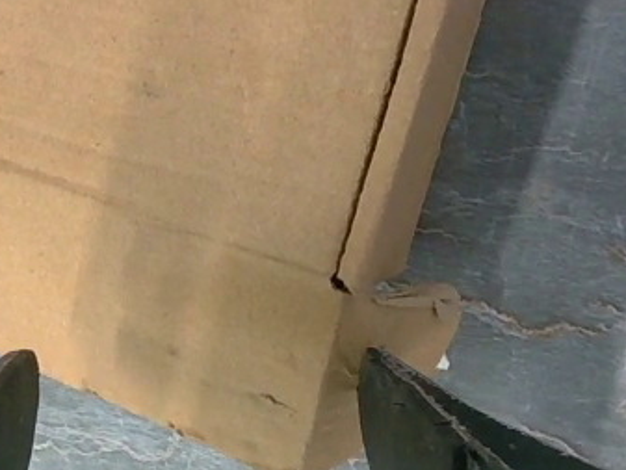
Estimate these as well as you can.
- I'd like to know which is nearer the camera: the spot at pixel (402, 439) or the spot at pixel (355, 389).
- the spot at pixel (402, 439)
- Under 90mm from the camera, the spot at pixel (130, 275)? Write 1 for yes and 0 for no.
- 0
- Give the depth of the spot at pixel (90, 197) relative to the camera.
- 155mm
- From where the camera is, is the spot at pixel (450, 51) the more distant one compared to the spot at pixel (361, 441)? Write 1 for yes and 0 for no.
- 0
